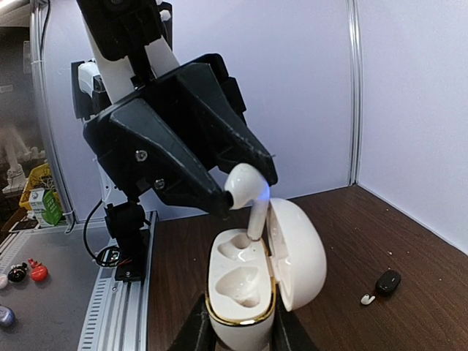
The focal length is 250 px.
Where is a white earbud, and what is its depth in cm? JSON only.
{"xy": [246, 183], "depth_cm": 8.9}
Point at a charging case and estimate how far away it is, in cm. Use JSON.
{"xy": [244, 274], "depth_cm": 8.1}
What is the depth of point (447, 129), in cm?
45.7
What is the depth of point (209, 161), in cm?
15.4
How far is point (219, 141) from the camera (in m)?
0.140
